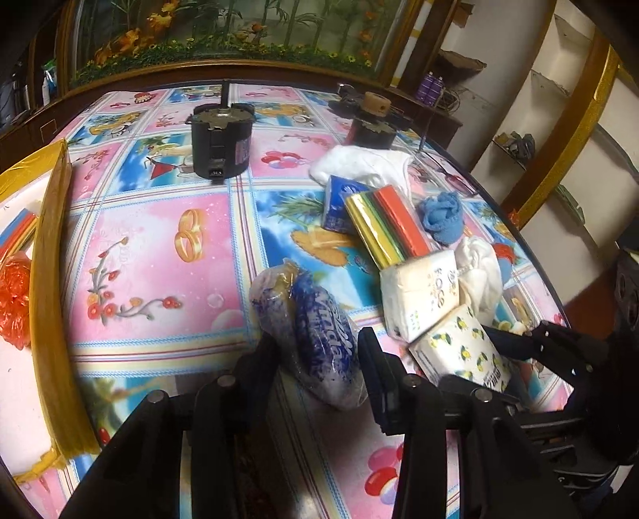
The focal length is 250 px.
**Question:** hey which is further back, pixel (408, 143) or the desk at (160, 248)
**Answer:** pixel (408, 143)

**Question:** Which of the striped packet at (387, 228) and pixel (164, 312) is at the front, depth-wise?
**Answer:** pixel (164, 312)

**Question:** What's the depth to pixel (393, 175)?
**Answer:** ~0.229 metres

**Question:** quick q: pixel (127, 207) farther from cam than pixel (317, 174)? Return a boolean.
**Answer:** false

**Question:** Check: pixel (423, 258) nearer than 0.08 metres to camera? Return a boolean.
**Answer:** false

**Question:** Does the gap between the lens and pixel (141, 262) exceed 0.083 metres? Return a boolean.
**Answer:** true

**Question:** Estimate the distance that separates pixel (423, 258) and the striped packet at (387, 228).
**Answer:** ~0.035 metres

